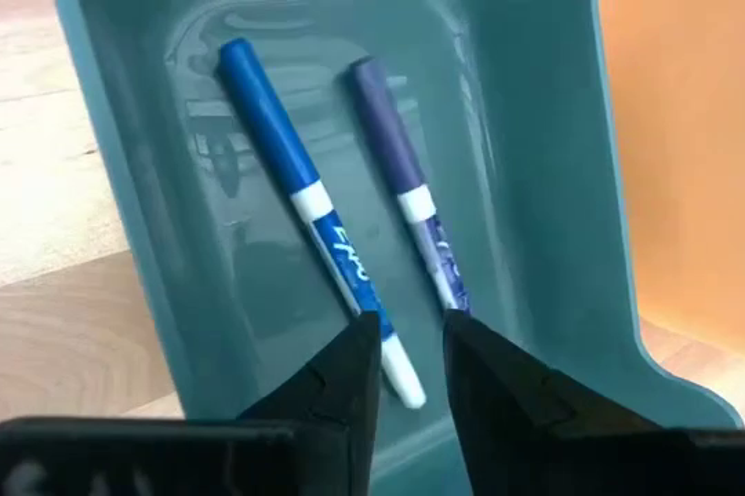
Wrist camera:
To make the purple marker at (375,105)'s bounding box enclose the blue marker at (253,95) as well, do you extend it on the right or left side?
left
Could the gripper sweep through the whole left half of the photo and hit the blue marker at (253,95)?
yes
